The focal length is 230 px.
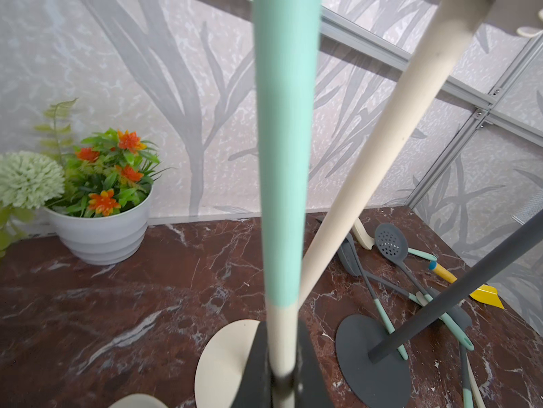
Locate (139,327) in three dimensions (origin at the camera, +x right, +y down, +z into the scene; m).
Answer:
(-0.182, 0.160, 0.333)

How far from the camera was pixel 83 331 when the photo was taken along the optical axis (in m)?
0.313

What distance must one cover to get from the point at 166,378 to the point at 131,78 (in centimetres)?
37.9

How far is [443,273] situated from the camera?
57.6cm

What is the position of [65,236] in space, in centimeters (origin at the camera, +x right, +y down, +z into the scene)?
(-26.6, 4.0, 31.9)

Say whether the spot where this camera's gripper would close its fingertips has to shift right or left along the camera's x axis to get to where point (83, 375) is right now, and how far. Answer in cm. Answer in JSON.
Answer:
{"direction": "left", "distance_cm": 22.5}

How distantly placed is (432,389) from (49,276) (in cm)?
62.7

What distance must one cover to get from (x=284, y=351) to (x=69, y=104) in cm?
38.4

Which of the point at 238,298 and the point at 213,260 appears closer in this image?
the point at 238,298

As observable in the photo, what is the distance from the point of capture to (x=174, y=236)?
1.502 ft

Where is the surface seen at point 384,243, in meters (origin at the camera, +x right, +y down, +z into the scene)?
(0.312, 0.102, 0.607)

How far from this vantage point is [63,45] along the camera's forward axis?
0.293m

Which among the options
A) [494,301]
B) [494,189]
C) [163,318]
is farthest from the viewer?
[494,189]

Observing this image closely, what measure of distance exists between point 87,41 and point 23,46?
0.201ft

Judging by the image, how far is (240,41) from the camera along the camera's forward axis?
352 mm

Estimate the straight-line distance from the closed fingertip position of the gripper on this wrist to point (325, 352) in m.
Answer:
0.339

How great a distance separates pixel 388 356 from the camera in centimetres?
39.0

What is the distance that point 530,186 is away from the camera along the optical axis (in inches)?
23.23

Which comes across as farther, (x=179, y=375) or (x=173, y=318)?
(x=173, y=318)

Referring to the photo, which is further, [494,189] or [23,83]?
[494,189]

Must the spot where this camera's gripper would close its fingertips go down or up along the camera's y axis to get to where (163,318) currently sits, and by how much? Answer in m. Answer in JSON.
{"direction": "down", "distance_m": 0.107}

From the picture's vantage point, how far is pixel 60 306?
0.327m

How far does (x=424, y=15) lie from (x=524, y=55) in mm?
424

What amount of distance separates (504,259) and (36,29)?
0.570 m

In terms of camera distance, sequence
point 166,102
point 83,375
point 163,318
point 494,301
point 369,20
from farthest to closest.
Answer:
point 494,301 → point 369,20 → point 166,102 → point 163,318 → point 83,375

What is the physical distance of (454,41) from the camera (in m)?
0.089

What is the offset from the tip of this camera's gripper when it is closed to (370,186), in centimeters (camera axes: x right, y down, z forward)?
(5.1, -6.0, 3.4)
